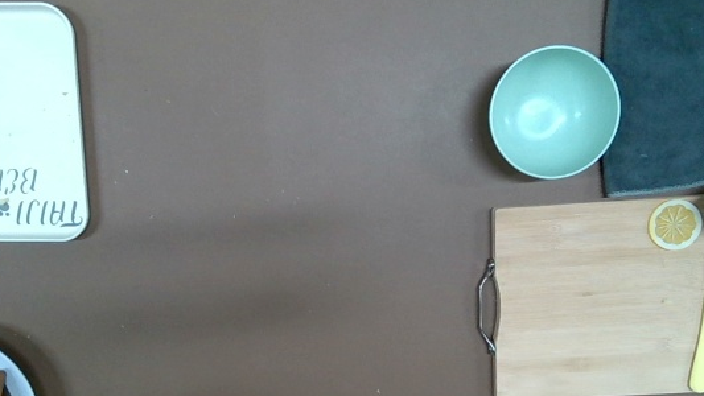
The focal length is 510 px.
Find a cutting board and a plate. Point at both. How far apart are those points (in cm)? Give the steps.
Cutting board: pixel (598, 305), depth: about 59.2 cm
Plate: pixel (0, 143), depth: about 58.8 cm
Offset across the image: about 72.0 cm
Depth offset = 59.2 - 58.8 = 0.4 cm
Distance = sqrt(offset across the image^2 + depth offset^2) = sqrt(72.0^2 + 0.4^2) = 72.0 cm
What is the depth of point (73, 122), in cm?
58.1
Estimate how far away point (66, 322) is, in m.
0.625
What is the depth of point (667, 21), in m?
0.545
